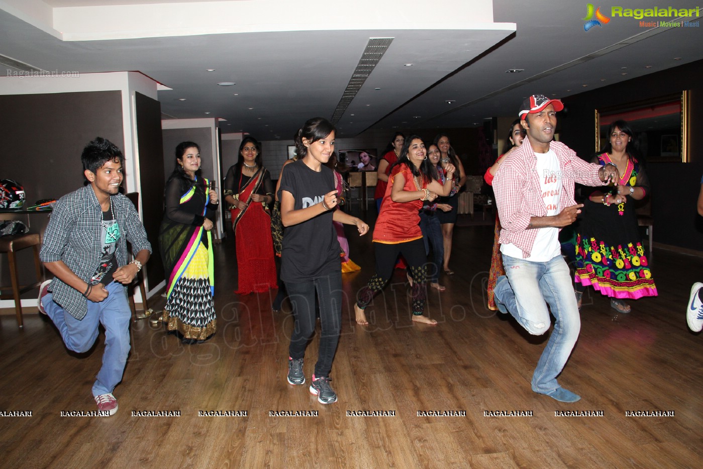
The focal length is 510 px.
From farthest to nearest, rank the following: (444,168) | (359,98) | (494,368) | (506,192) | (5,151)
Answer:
(359,98)
(5,151)
(444,168)
(494,368)
(506,192)

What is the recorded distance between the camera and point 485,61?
20.4 feet

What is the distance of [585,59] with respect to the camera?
6309 millimetres

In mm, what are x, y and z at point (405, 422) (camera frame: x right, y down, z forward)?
(290, 1003, 2740)

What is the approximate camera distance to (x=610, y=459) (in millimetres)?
2316

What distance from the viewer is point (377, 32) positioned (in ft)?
13.7

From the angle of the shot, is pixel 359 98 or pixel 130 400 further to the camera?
pixel 359 98

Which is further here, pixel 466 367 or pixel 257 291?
pixel 257 291

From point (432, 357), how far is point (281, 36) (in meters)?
2.78

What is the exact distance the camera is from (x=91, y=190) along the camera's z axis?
8.96ft

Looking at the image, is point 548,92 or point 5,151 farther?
point 548,92

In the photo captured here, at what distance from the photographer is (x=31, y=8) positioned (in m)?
3.81

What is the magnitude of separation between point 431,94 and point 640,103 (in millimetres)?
3323

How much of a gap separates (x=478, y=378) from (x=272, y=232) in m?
2.26

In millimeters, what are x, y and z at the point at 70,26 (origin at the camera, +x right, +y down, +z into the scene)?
(-2238, -1650, 4082)

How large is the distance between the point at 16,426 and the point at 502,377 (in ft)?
9.30

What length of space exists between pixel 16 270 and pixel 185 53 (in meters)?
2.60

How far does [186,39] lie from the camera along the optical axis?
162 inches

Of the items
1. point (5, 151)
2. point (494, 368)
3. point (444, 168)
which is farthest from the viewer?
point (5, 151)

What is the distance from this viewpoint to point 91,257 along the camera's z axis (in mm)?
2736

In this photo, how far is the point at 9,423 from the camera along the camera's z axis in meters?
2.85

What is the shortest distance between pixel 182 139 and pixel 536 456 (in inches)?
364

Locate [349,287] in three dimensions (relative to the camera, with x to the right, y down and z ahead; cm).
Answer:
(-2, 60, 580)
